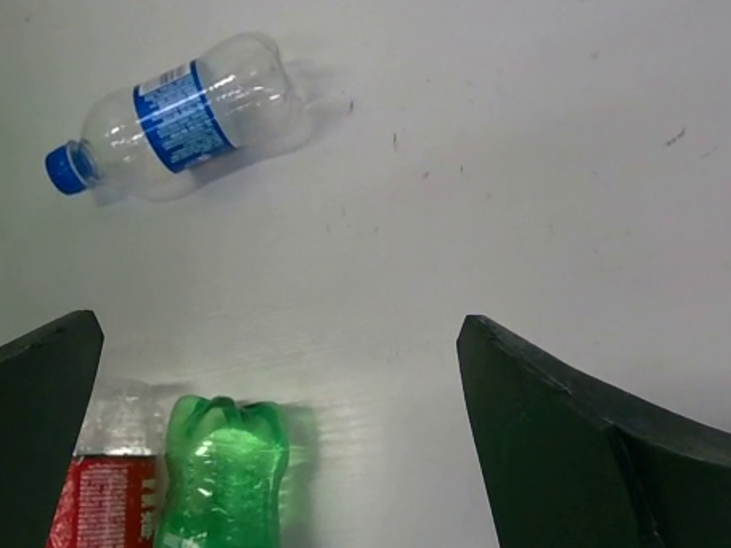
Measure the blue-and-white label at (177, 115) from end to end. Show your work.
True size ≈ 5.4 cm
Edges: (159, 75), (199, 163)
Size in the image = sqrt((199 - 159)^2 + (163 - 75)^2) = 97 px
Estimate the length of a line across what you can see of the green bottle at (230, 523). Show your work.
True size ≈ 5.4 cm
Edges: (163, 515), (278, 530)
Size in the image = sqrt((278 - 163)^2 + (530 - 515)^2) = 116 px
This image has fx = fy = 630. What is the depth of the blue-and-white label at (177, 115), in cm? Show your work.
Depth = focal length * true size / size in the image = 630 * 5.4 / 97 = 35.1 cm
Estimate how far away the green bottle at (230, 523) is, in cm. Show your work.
Depth = focal length * true size / size in the image = 630 * 5.4 / 116 = 29.3 cm
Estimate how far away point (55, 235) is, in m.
0.418
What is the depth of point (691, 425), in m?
0.084
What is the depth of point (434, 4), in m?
0.392
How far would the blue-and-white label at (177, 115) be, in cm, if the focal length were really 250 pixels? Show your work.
Depth = focal length * true size / size in the image = 250 * 5.4 / 97 = 13.9 cm
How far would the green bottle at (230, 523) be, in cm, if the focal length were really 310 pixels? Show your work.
Depth = focal length * true size / size in the image = 310 * 5.4 / 116 = 14.4 cm
